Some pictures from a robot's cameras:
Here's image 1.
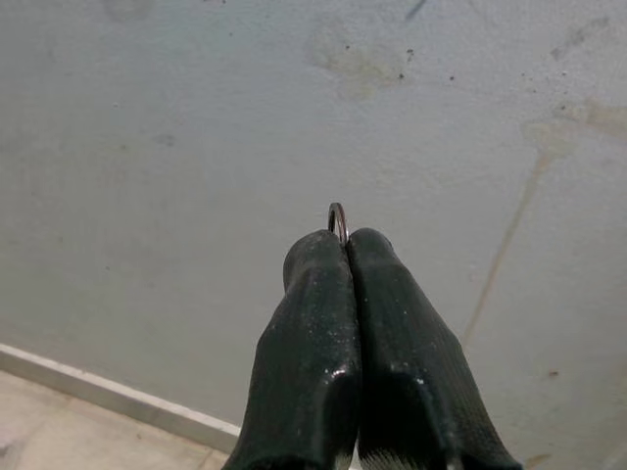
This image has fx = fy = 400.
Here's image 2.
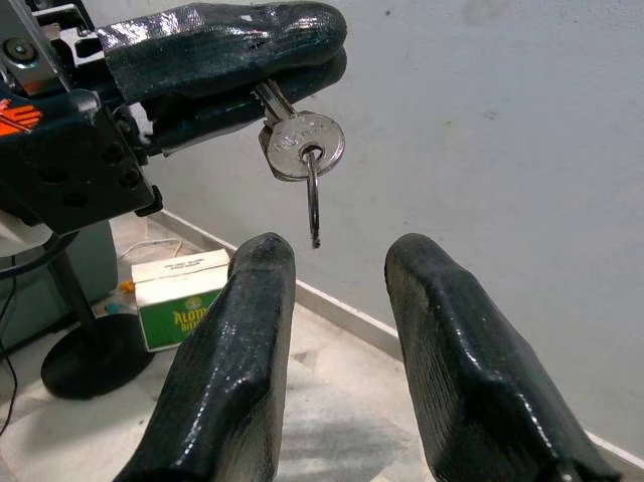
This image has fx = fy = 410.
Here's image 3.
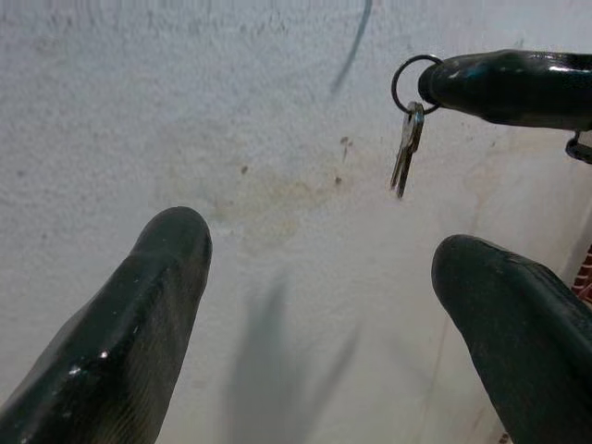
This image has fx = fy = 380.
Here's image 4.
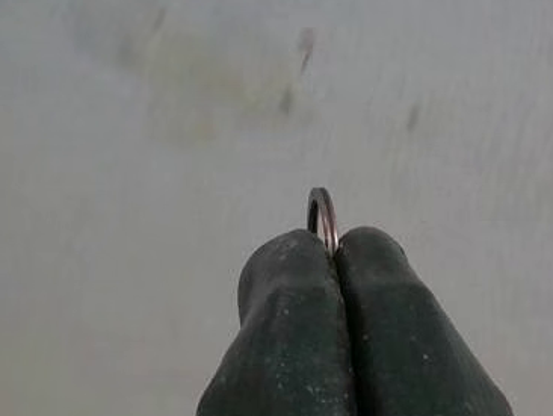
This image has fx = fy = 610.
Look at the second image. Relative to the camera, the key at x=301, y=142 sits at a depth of 11.1 cm.
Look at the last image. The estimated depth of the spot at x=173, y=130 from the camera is 28.9 cm.
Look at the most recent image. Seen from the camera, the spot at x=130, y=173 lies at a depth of 30.6 cm.
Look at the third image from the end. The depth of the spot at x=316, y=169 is 11.0 cm.
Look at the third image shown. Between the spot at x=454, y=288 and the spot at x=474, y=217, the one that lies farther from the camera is the spot at x=474, y=217.
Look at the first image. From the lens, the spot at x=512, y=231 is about 49.6 cm away.
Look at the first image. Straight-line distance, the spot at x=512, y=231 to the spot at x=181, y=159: 45.2 cm.
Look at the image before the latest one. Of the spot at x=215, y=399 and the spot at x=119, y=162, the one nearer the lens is the spot at x=119, y=162.
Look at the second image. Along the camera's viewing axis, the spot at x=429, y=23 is 70.5 cm out.
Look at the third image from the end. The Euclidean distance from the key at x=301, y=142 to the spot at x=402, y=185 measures 78.0 cm.
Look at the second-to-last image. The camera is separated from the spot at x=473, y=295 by 8.5 cm.
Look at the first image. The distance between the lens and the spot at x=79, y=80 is 54.0 cm.
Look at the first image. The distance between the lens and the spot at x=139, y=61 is 50.8 cm.
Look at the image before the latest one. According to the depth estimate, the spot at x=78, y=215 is 16.8 cm from the camera.
